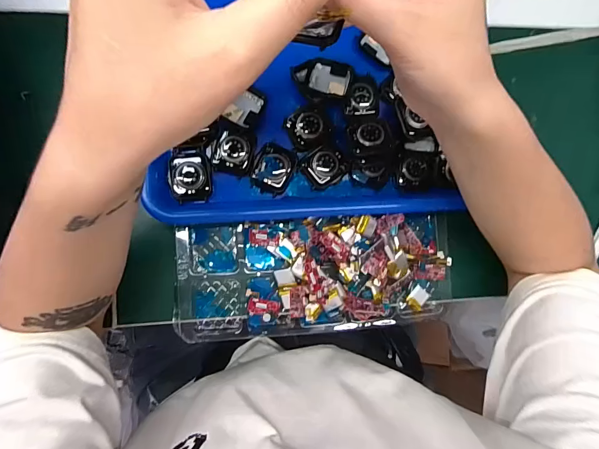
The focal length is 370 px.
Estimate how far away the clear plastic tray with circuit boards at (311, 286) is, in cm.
35.0
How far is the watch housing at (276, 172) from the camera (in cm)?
34.1
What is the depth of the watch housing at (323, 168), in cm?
34.7
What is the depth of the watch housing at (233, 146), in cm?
33.7
